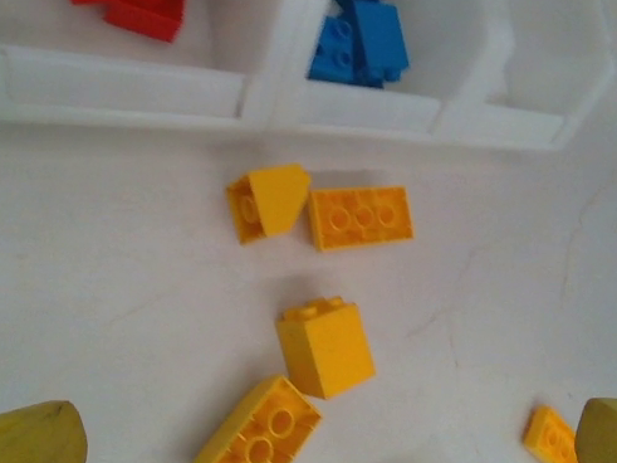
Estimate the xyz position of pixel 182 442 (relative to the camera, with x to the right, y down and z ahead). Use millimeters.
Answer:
(-57, 96, 224)

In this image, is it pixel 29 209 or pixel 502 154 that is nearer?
pixel 29 209

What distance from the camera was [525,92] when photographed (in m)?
0.37

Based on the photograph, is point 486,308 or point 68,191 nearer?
point 68,191

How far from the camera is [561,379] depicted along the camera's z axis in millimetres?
366

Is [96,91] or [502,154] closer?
[96,91]

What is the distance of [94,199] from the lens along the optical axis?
0.734 ft

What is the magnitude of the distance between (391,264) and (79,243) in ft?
0.57

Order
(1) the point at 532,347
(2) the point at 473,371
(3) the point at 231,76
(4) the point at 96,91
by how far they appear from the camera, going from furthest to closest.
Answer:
(1) the point at 532,347
(2) the point at 473,371
(3) the point at 231,76
(4) the point at 96,91

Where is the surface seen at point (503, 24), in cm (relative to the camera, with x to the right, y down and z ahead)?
(10.5, -11.2, 26.5)

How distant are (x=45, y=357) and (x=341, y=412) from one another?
5.86 inches

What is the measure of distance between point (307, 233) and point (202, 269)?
63 millimetres

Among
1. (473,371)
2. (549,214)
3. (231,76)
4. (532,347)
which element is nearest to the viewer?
(231,76)

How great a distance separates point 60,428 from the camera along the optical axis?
0.288 ft

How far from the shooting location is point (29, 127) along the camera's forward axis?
0.22 metres

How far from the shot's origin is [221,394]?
0.777ft

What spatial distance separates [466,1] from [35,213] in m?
0.24

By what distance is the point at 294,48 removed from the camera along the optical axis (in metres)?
0.21

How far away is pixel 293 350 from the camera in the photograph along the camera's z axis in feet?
0.81

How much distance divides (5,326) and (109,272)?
0.147 feet

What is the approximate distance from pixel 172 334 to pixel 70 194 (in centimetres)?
7.7

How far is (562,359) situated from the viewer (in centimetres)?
37.0

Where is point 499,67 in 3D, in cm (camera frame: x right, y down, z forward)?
(10.7, -9.2, 27.4)
